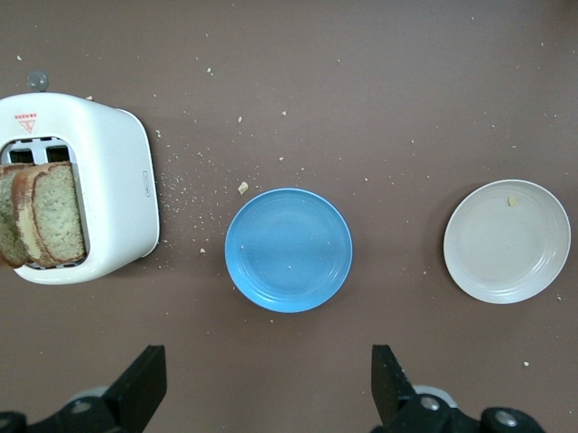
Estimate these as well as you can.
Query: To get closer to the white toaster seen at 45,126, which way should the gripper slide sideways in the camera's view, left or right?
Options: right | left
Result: left
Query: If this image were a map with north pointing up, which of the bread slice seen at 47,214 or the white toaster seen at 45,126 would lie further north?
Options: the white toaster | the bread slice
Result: the white toaster
